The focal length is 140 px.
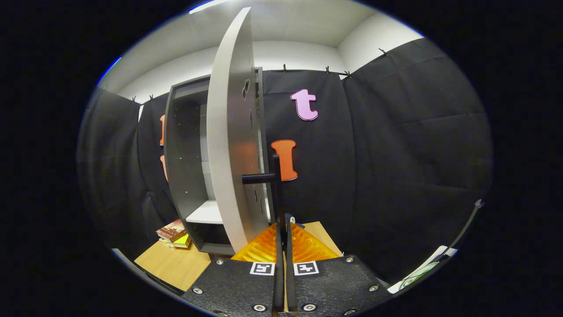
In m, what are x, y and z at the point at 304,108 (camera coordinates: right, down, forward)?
(0.126, -0.434, 0.916)

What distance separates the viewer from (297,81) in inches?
35.31

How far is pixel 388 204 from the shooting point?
28.34 inches

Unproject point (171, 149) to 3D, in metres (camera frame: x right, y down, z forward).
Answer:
(-0.438, -0.067, 0.424)

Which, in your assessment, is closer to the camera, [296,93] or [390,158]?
[390,158]

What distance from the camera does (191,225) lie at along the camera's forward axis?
479 millimetres

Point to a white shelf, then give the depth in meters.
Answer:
(207, 214), 0.512 meters

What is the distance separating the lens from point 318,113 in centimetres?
91.9

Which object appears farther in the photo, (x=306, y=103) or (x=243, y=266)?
(x=306, y=103)

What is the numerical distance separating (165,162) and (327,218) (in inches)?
40.96

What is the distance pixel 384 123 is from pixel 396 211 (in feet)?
2.103

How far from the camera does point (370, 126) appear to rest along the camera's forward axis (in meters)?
0.813

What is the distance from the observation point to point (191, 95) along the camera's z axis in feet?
1.377

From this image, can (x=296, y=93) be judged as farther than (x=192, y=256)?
Yes

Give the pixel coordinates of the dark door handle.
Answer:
(278,178)

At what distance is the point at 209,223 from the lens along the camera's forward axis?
0.662 meters

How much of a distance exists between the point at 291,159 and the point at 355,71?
3.069 ft

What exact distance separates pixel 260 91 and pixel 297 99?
579 mm

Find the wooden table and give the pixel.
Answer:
(173,264)

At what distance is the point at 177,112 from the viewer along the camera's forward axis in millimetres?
438
